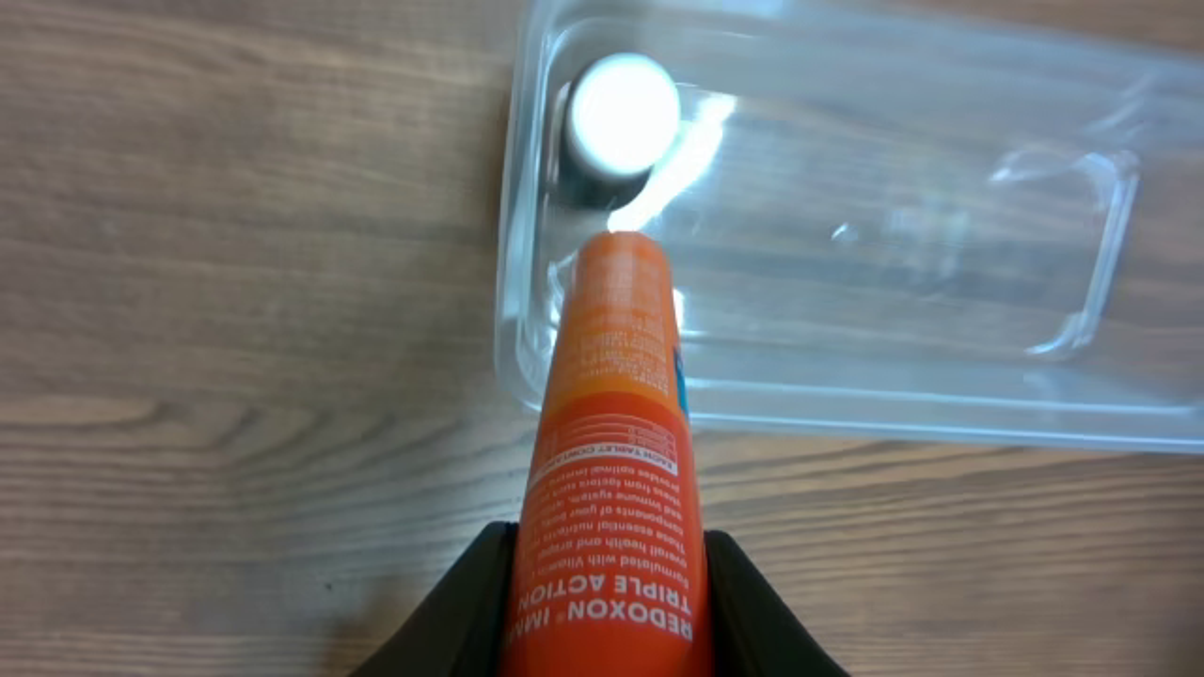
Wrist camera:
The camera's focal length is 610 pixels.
[request] width of the white cap?
[reply] around 3.0 cm
[request] ok so the white cap and the orange tube, which one is further away from the camera in this shot
[reply] the white cap
[request] Find the distance between the white cap at x=625, y=104 and the orange tube at x=608, y=612.
[reply] around 13.5 cm
